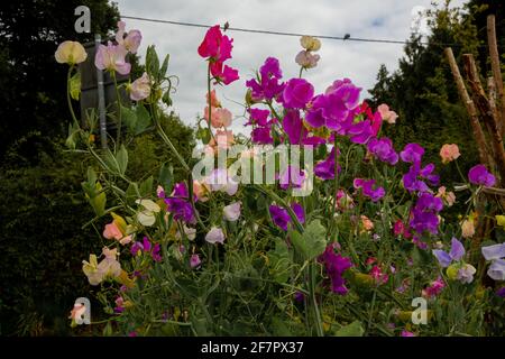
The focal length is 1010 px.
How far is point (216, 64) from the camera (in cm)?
132.7
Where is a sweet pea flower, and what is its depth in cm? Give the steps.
Location: (336, 268)
Edges: (329, 245), (342, 294)
Size in pixels = √((342 − 329)² + (294 − 245)²) = 51 px
Actual size ≈ 6.2 cm
Distance = focal length × actual size ÷ size in pixels = 1010 × 6.2 ÷ 51 = 122.8 cm
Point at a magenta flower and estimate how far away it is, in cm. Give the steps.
Location: (334, 107)
Edges: (315, 127), (355, 86)
Size in pixels = √((355 − 315)² + (127 − 86)²) = 57 px
Actual size ≈ 6.7 cm
Distance = focal length × actual size ÷ size in pixels = 1010 × 6.7 ÷ 57 = 118.7 cm
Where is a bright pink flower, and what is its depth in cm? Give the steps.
Location: (216, 45)
Edges: (212, 27), (219, 61)
Size in pixels = √((219 − 212)² + (61 − 27)²) = 35 px
Actual size ≈ 4.4 cm
Distance = focal length × actual size ÷ size in pixels = 1010 × 4.4 ÷ 35 = 127.0 cm
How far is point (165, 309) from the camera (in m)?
1.424
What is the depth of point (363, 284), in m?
1.235
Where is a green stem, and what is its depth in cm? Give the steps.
Location: (209, 102)
Edges: (209, 62), (216, 144)
Size in pixels = √((216 − 209)² + (144 − 62)²) = 82 px
Actual size ≈ 10.6 cm
Distance = focal length × actual size ÷ size in pixels = 1010 × 10.6 ÷ 82 = 130.6 cm
